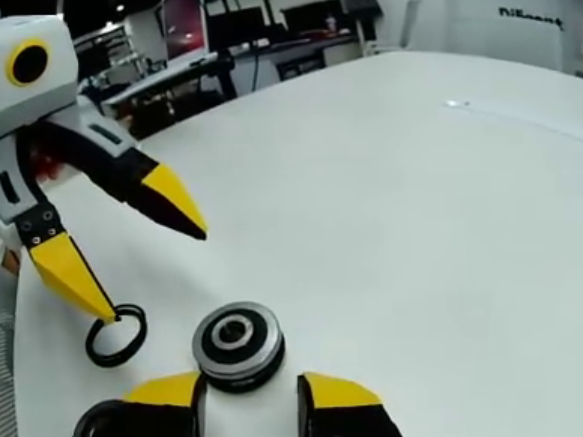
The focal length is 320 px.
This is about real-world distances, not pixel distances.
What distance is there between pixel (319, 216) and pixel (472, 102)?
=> 35.5 cm
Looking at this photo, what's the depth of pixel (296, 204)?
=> 25.5 cm
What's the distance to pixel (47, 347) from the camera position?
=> 15.8 cm
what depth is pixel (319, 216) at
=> 23.5 cm
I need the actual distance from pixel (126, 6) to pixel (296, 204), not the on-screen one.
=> 510.2 cm
